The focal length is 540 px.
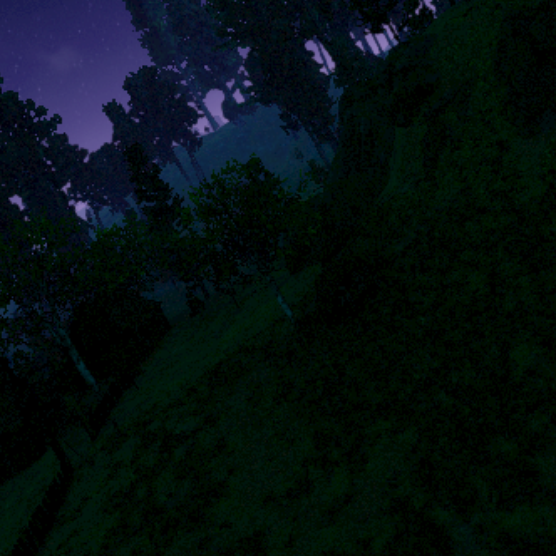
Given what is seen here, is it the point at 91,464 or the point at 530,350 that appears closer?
the point at 530,350

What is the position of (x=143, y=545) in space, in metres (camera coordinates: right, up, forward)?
(-5.10, -9.91, 23.22)

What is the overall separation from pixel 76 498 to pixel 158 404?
24.9 feet

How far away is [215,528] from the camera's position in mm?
21511

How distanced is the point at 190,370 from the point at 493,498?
29.7 m

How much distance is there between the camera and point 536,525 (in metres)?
12.9

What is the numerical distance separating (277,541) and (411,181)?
944 inches

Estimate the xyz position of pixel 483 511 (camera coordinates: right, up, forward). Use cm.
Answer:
(503, -550, 1416)

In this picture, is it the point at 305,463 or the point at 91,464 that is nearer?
the point at 305,463

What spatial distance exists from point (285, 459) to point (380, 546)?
7071mm

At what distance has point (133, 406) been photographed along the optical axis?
136ft

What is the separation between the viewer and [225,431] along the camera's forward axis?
1086 inches

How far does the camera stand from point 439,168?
108 feet

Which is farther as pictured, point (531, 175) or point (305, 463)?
point (531, 175)

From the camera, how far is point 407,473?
1731 centimetres

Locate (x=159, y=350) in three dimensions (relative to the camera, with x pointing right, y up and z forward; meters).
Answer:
(-12.11, -6.97, 58.73)

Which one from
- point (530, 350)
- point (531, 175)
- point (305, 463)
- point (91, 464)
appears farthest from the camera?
point (91, 464)

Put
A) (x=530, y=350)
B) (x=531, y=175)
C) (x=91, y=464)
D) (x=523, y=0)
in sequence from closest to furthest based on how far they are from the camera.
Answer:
(x=530, y=350), (x=531, y=175), (x=523, y=0), (x=91, y=464)

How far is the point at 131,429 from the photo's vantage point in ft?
120

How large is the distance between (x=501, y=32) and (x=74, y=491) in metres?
35.9

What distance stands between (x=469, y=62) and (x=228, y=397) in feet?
80.1

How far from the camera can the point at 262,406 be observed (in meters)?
27.4

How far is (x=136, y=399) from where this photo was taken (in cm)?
4285
